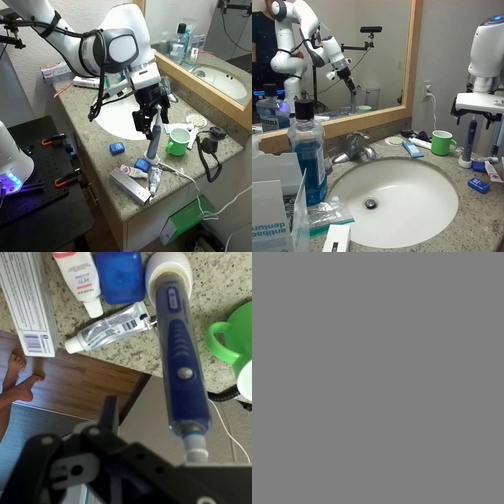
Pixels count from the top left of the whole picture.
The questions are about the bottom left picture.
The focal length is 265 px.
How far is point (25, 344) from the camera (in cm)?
28.8
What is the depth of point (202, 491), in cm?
7.4
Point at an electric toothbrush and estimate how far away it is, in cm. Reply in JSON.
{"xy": [181, 349], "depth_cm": 17.0}
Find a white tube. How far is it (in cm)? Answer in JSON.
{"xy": [79, 275], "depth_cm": 25.5}
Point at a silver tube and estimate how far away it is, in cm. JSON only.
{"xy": [111, 329], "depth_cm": 29.8}
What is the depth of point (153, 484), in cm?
7.9
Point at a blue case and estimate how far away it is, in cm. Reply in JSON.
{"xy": [120, 275], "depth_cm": 24.6}
